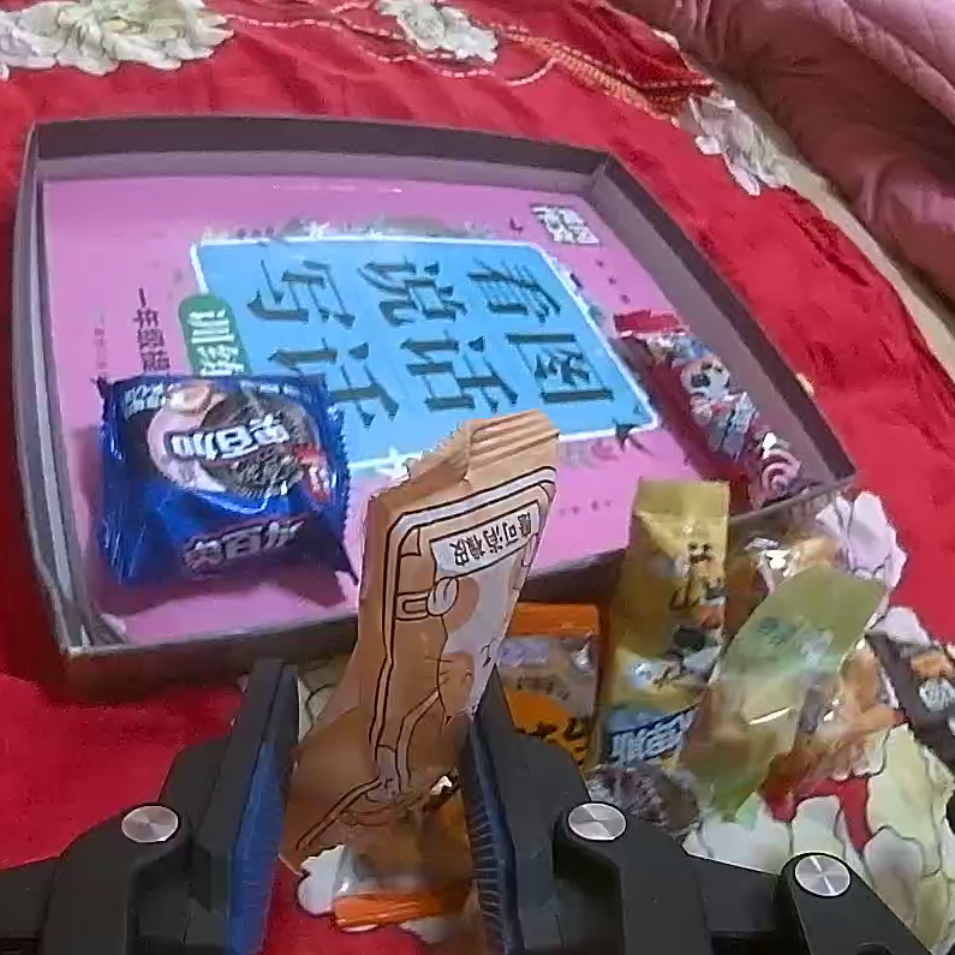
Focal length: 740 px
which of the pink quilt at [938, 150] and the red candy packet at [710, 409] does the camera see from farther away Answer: The pink quilt.
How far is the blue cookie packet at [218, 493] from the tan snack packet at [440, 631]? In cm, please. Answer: About 11.0 centimeters.
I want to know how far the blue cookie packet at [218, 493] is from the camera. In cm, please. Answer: About 18.3 centimeters.
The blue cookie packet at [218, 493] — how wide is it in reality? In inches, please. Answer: About 2.7 inches.
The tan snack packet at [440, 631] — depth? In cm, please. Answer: About 8.6 centimeters.
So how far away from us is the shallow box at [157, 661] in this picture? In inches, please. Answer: About 6.1 inches.
